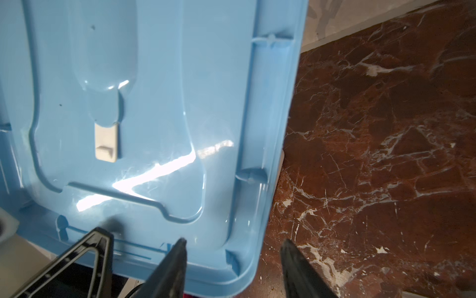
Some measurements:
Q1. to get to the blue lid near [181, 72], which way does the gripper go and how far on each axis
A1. 0.027 m left / 0.081 m up / 0.042 m forward

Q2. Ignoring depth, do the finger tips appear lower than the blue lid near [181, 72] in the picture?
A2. yes

